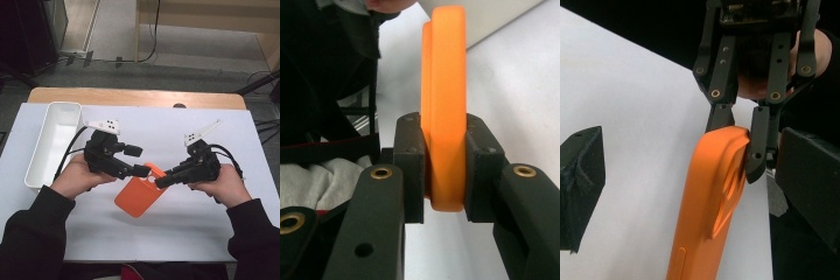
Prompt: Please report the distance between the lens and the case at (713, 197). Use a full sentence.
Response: The case at (713, 197) appears at a camera distance of 10.6cm.

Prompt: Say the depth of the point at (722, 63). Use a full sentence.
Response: The distance from the camera to the point at (722, 63) comes out to 16.9cm.

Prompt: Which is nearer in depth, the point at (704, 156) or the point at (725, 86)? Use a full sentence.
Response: Of the point at (704, 156) and the point at (725, 86), the camera is closer to the point at (704, 156).

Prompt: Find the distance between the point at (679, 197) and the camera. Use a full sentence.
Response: The camera sees the point at (679, 197) at a depth of 29.4cm.

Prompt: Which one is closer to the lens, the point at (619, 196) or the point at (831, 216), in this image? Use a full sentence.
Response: Of the point at (619, 196) and the point at (831, 216), the lower depth value goes to the point at (831, 216).

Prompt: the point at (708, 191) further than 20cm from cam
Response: no

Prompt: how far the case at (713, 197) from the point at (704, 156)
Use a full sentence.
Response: Taking depth into account, the case at (713, 197) and the point at (704, 156) are 1.7cm apart.

